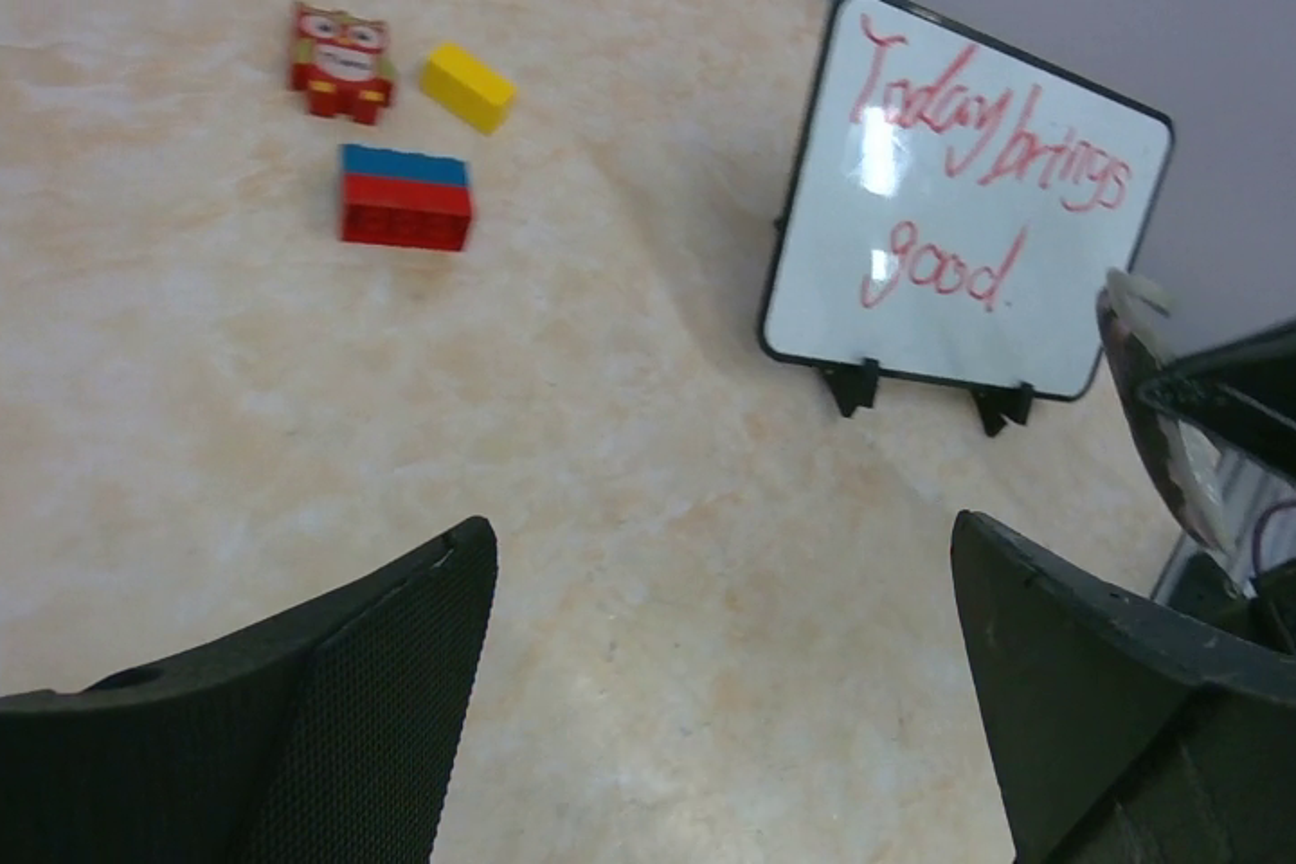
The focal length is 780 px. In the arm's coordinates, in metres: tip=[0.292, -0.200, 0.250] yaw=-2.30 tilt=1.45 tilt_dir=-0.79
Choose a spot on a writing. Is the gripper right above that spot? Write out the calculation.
Writing: at (926, 265)
Where the gripper would land: (491, 745)
Offset right in the picture ≈ 0.209 m
Offset up in the picture ≈ 0.291 m
Picture right, in the arm's axes = (cos(yaw), sin(yaw)) = (cos(-2.30), sin(-2.30)) = (-0.666, -0.746)
Picture up, in the arm's axes = (-sin(yaw), cos(yaw)) = (0.746, -0.666)
Move = offset right · picture right + offset up · picture up = 0.209 · (-0.666, -0.746) + 0.291 · (0.746, -0.666) = (0.078, -0.350) m
New position = tip + move = (0.292, -0.200) + (0.078, -0.350) = (0.370, -0.550) m
Length of the move = √(0.078² + (-0.350)²) = 0.359 m
Lined up (within 0.02 m)? 0.359 ≥ 0.02, so no
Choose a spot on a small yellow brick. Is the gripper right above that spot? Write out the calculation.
Small yellow brick: at (465, 85)
Where the gripper would land: (491, 745)
Offset right in the picture ≈ -0.082 m
Offset up in the picture ≈ 0.357 m
Picture right, in the arm's axes = (cos(yaw), sin(yaw)) = (cos(-2.30), sin(-2.30)) = (-0.666, -0.746)
Picture up, in the arm's axes = (-sin(yaw), cos(yaw)) = (0.746, -0.666)
Move = offset right · picture right + offset up · picture up = -0.082 · (-0.666, -0.746) + 0.357 · (0.746, -0.666) = (0.321, -0.177) m
New position = tip + move = (0.292, -0.200) + (0.321, -0.177) = (0.613, -0.377) m
Length of the move = √(0.321² + (-0.177)²) = 0.367 m
Lined up (within 0.02 m)? 0.367 ≥ 0.02, so no
